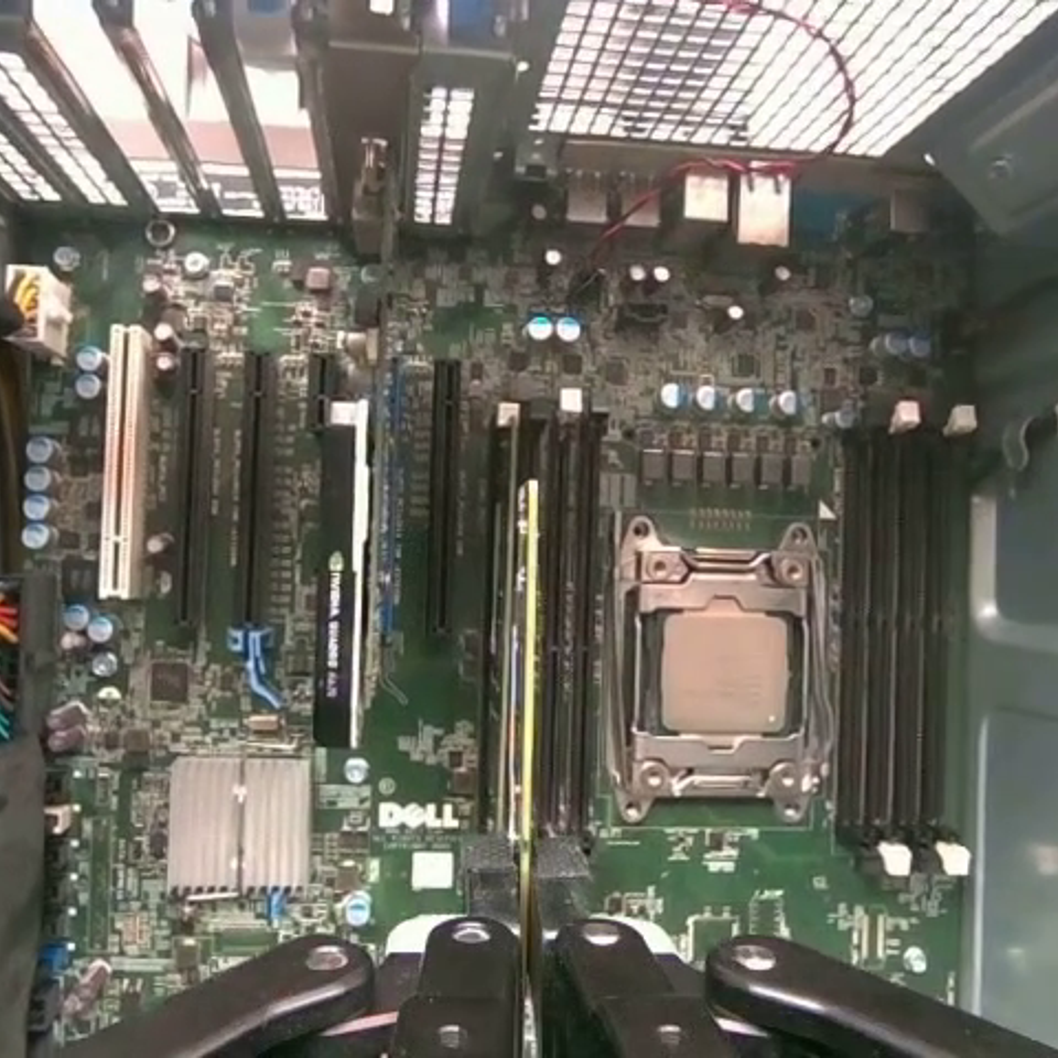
- the square processor socket at 724,662 est. width (centimeters): 4.4
- measured depth of the square processor socket at 724,662 (centimeters): 29.2
